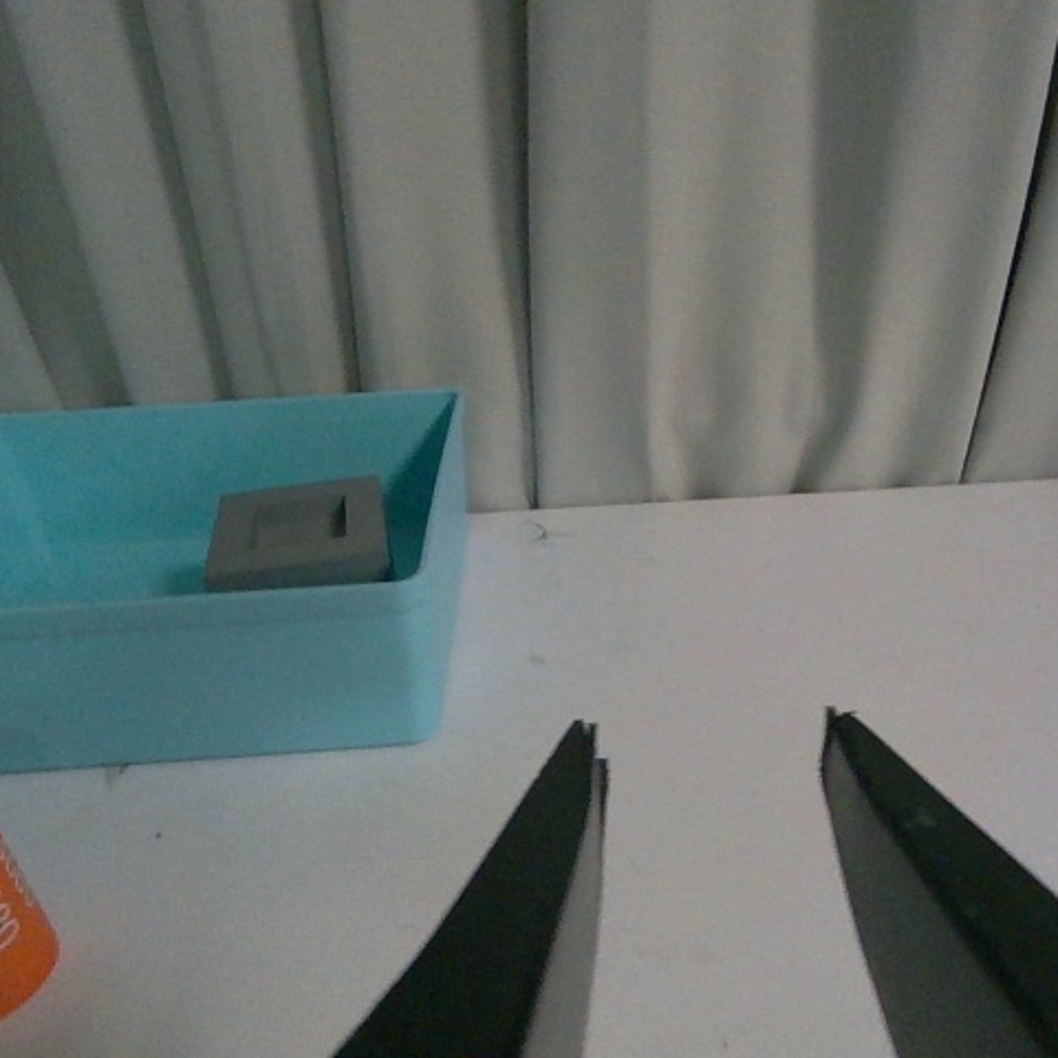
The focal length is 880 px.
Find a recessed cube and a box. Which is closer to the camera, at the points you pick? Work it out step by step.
Recessed cube: at (300, 534), depth ≈ 46.6 cm
Box: at (65, 640), depth ≈ 38.5 cm
Comparison: 38.5 < 46.6
Closer: box
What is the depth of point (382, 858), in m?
0.38
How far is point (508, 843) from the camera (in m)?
0.08
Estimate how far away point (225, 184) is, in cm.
50.3
